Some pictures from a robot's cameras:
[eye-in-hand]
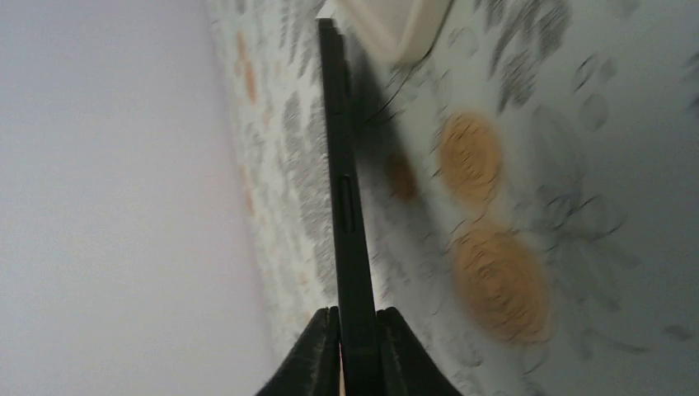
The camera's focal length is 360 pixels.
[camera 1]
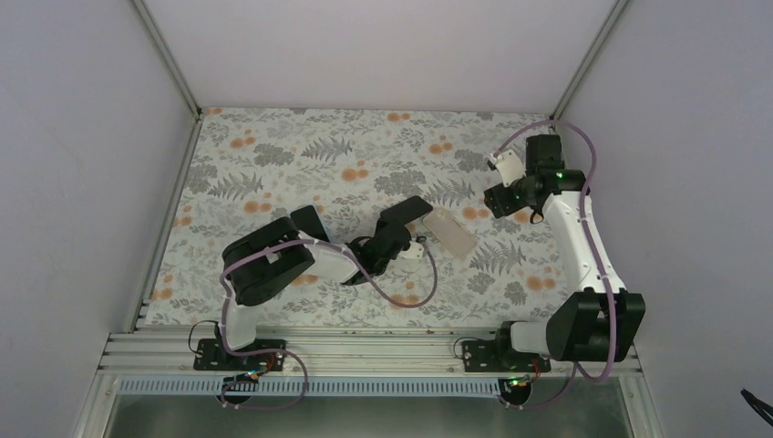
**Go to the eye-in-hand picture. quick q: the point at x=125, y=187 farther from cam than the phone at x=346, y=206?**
Yes.

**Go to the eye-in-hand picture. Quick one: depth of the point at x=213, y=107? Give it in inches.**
19 inches.

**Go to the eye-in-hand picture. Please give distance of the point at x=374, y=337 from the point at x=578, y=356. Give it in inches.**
2 inches.

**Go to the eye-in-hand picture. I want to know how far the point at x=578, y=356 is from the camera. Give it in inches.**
4 inches.

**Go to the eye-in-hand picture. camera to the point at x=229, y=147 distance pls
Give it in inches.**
20 inches.

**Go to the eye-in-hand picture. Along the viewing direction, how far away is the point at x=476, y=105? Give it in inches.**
4 inches.

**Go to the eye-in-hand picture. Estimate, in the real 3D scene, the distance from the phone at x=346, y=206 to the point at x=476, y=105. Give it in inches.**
2 inches.

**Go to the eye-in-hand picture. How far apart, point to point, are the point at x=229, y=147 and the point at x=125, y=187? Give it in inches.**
5 inches.

